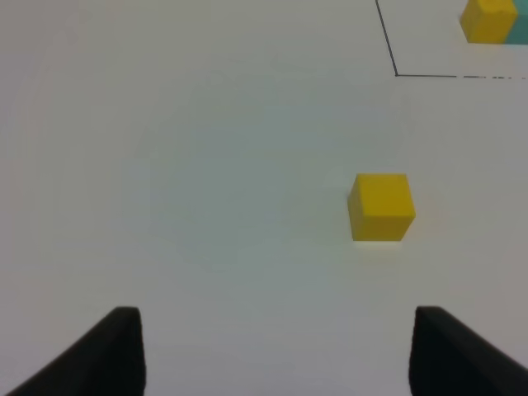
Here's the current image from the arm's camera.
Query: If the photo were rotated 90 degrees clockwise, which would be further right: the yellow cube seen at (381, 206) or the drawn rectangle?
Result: The drawn rectangle
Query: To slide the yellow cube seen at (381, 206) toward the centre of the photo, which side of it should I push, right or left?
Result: Right
